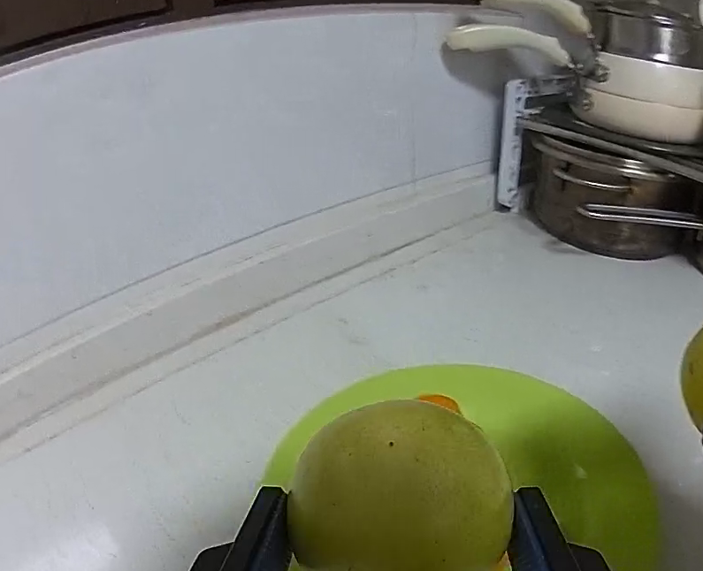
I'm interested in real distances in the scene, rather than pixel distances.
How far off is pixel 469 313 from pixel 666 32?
1.209 feet

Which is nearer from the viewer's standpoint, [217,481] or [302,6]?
[217,481]

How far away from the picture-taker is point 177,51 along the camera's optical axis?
1.191 feet

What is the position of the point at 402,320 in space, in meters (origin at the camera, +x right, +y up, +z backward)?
(0.043, -0.029, -0.455)

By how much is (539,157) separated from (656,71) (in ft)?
0.552

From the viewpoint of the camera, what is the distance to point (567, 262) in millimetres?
543

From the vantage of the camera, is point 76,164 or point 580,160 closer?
point 76,164

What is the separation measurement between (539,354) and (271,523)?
0.348m

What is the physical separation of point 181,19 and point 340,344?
0.311 metres

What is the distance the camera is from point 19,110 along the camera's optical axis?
0.303 m

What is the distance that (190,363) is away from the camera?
41.9cm

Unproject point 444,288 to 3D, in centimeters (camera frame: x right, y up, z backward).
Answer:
(8.5, -0.2, -49.8)

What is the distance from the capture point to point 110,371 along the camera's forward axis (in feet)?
1.310

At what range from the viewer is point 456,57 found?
1.782 ft

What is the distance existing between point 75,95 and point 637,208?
507 millimetres

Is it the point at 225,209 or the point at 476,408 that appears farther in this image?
the point at 225,209

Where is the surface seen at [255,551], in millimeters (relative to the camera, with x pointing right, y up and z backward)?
(-18, -47, -88)

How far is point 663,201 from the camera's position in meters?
0.506

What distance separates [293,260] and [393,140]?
0.161 m

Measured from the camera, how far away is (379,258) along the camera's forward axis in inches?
21.90

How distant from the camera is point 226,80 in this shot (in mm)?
399

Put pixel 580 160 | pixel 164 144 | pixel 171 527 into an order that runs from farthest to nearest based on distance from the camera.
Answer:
pixel 580 160, pixel 164 144, pixel 171 527

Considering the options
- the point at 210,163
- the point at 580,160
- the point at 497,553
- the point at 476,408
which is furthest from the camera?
the point at 580,160
